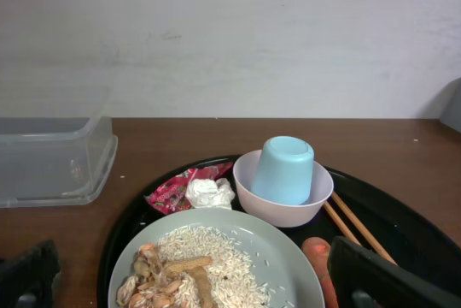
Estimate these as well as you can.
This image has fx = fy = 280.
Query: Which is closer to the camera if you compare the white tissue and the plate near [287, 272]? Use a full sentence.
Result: Measured from the camera, the closer of the white tissue and the plate near [287, 272] is the plate.
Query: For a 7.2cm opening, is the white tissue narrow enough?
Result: yes
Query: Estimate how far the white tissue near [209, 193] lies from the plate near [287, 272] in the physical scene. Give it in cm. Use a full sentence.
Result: A straight line from the plate near [287, 272] to the white tissue near [209, 193] would be 12.4cm long.
